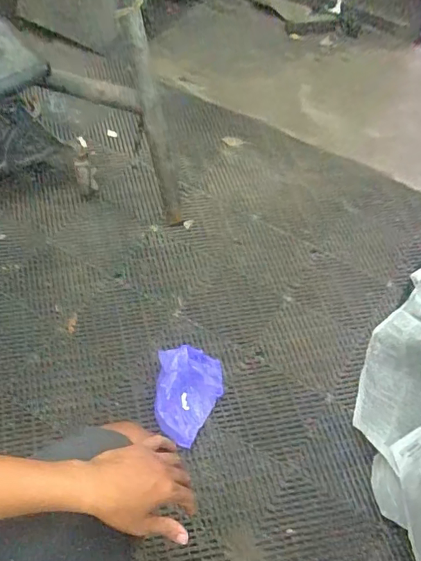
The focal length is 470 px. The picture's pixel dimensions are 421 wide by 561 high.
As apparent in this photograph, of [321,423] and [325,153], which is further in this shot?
[325,153]

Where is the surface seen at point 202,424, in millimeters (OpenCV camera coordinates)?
(-16, 307, 976)

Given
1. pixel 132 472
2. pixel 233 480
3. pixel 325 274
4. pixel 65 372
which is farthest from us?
pixel 325 274

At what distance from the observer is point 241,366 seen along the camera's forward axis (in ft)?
3.580

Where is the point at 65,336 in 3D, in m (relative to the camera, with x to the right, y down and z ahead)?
(-0.343, 0.133, 1.080)

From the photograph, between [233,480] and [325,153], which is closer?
[233,480]

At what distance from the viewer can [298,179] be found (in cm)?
157.2

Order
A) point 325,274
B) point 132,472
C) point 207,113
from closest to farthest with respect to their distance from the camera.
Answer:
point 132,472
point 325,274
point 207,113

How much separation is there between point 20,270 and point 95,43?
3.420ft

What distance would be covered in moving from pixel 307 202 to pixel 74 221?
676 mm

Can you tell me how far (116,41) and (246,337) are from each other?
4.073 ft

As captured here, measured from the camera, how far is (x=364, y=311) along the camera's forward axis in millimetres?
1242

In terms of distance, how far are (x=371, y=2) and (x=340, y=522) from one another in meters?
1.985

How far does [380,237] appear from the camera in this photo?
1.433 m

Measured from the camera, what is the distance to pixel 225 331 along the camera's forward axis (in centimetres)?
114.1

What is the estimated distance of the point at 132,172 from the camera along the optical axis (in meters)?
1.474

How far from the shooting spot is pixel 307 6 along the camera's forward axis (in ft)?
7.139

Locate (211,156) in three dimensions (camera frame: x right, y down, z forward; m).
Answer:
(-0.007, -0.359, 1.547)

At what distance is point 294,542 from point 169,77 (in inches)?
62.17

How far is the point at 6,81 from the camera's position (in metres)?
1.109

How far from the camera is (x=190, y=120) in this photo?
5.288 feet

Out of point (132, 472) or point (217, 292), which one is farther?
point (217, 292)

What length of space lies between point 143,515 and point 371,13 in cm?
220.0
